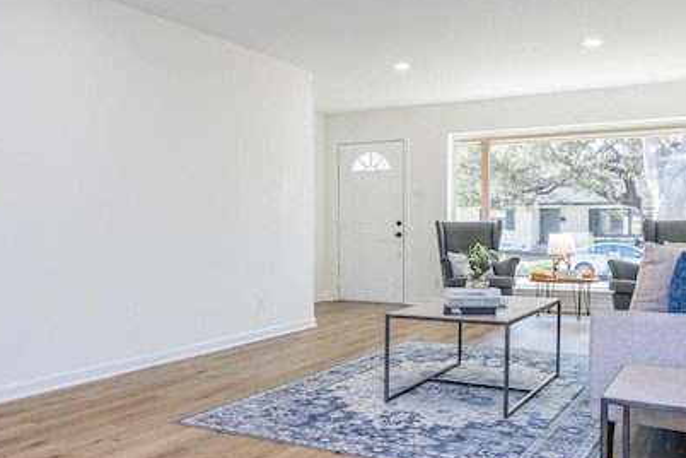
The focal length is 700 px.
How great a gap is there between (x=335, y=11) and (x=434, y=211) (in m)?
3.87

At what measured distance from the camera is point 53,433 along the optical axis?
125 inches

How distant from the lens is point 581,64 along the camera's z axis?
6.21 m

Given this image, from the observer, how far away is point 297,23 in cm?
497

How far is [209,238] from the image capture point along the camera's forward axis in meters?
5.26

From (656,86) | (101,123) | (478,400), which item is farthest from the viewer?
(656,86)

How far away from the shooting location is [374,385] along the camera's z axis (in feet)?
13.3

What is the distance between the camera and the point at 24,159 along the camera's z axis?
3.90 m

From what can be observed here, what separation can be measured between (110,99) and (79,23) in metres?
0.49

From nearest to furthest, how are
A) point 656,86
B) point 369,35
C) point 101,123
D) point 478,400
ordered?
point 478,400
point 101,123
point 369,35
point 656,86

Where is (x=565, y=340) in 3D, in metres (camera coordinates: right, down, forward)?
(1.80, 0.91, 5.65)

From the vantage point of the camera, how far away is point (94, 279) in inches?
170

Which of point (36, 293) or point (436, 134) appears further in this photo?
point (436, 134)

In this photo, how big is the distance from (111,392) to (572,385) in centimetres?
267

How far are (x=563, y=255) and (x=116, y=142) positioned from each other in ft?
15.5

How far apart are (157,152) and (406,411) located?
99.1 inches

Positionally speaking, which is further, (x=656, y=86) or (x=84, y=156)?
(x=656, y=86)

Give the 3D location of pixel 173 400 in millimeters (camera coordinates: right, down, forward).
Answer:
(-928, 937, 3760)

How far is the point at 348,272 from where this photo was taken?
28.5ft

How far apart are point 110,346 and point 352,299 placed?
4552mm

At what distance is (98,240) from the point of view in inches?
171

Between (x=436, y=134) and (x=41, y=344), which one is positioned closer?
(x=41, y=344)

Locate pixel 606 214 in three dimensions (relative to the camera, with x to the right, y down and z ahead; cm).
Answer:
(288, -16, 765)
